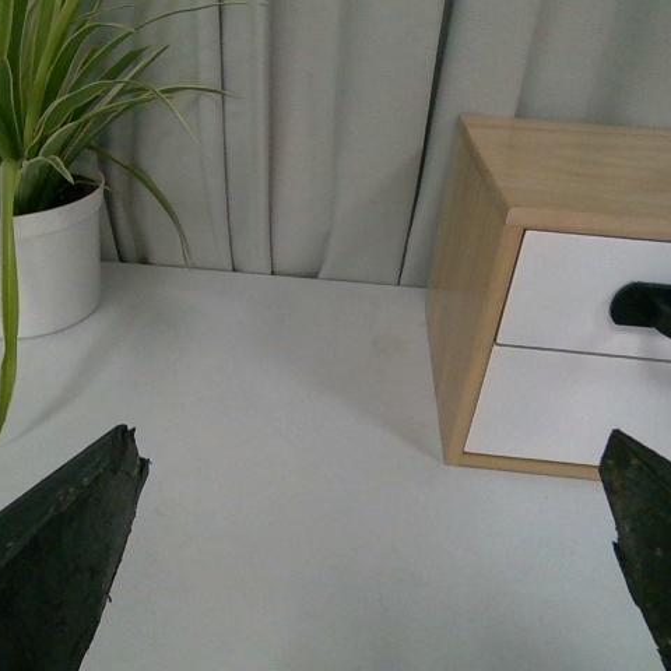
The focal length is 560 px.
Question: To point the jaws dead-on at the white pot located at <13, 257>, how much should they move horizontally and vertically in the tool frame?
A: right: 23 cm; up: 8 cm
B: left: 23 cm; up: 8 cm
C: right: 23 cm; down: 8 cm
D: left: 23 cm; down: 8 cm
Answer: D

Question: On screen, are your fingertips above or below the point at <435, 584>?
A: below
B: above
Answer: B

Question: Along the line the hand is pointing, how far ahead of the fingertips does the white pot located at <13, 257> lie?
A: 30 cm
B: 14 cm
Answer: A

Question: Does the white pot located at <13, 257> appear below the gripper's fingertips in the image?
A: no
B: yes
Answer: A

